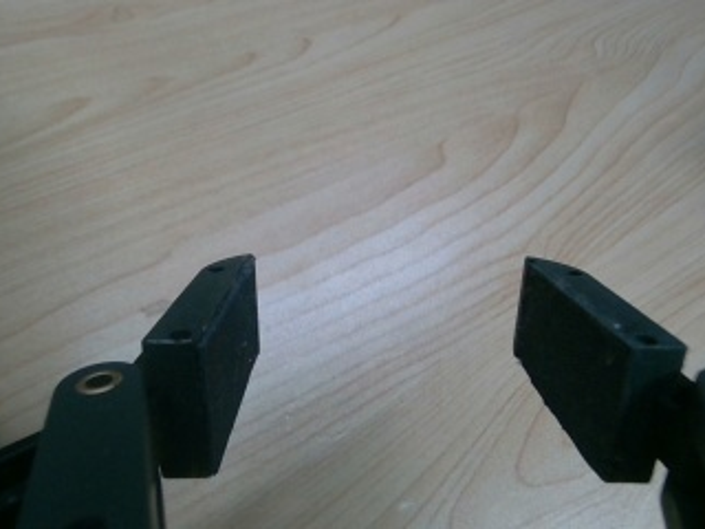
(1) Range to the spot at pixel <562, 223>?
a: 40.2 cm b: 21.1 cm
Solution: b
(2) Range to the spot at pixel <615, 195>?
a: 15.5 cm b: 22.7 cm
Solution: b
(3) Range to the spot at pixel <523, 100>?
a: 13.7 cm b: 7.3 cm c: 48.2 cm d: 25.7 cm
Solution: d
